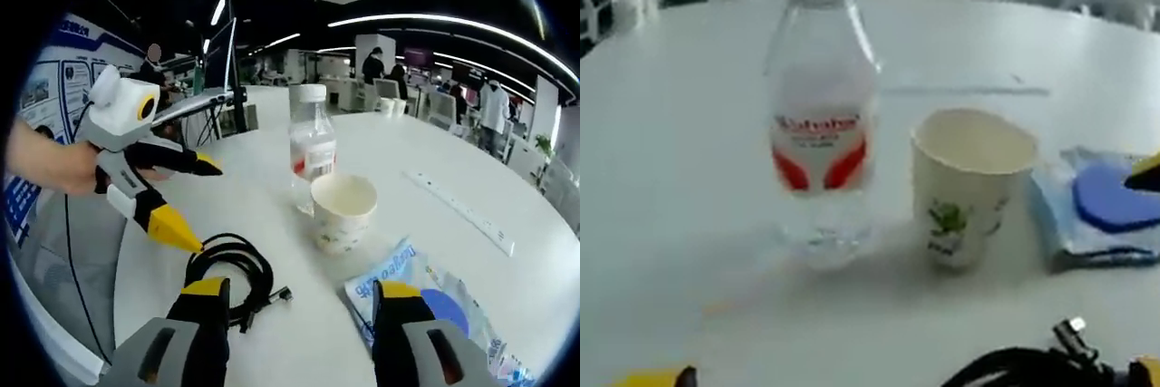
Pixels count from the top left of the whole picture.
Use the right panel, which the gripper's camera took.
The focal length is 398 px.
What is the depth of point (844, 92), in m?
0.166
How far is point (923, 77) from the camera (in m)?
0.476
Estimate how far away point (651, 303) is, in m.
0.200
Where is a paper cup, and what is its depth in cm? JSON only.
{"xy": [973, 187], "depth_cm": 19.6}
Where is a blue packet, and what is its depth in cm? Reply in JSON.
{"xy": [1123, 204], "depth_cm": 29.5}
